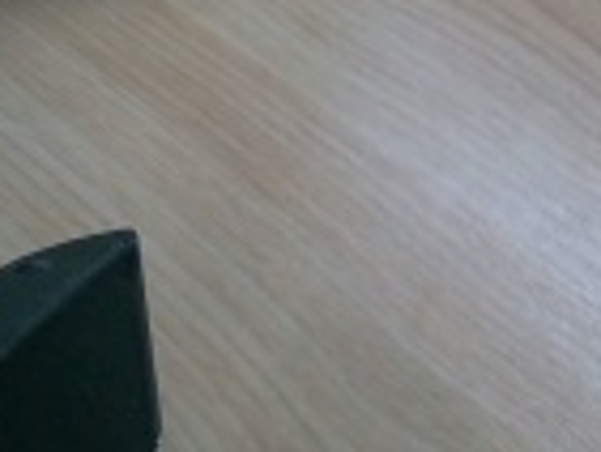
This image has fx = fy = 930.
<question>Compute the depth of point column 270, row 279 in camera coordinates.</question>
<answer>roughly 12.0 centimeters</answer>
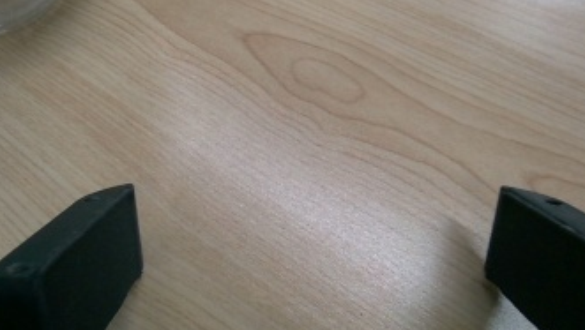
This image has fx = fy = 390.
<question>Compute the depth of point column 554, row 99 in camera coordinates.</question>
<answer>roughly 12.3 centimeters</answer>
